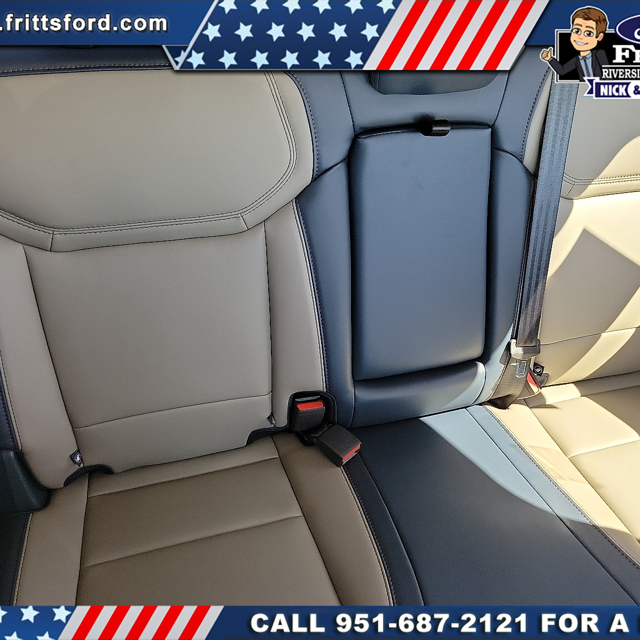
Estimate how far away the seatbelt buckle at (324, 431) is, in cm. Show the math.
Opposite edges: (292, 394), (353, 456)
Actual span ~ 13.0 cm
Span in pixels = sqrt((353 - 292)**2 + (456 - 394)**2) = 87 px
Focal length ~ 640 px
Distance = focal length * actual span / span in pixels = 640 * 13.0 / 87 = 95.6 cm
